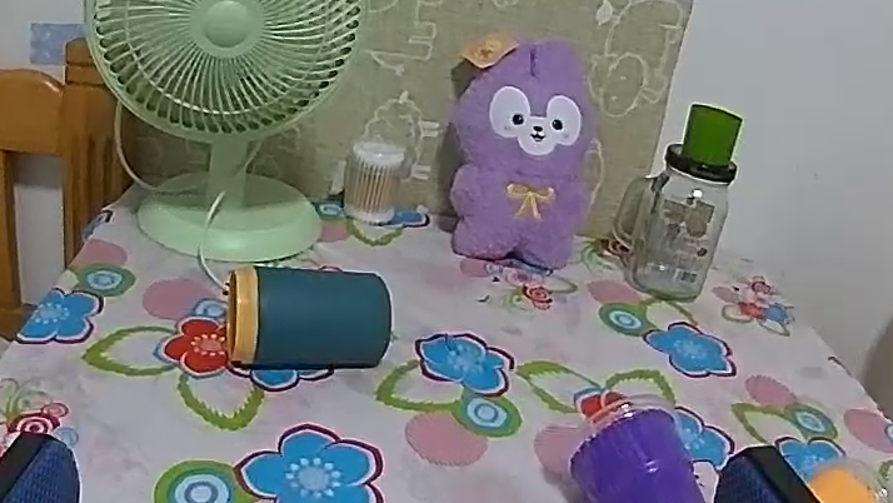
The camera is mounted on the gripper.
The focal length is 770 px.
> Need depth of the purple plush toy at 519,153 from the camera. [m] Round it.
That's 0.72 m.
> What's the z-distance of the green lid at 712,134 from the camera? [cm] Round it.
Close to 68 cm.
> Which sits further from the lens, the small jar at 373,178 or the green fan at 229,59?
The small jar is further away.
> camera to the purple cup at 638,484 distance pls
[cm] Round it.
Roughly 39 cm from the viewpoint.
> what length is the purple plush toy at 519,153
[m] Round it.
0.22 m.
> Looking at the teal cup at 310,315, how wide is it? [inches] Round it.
3 in or so.
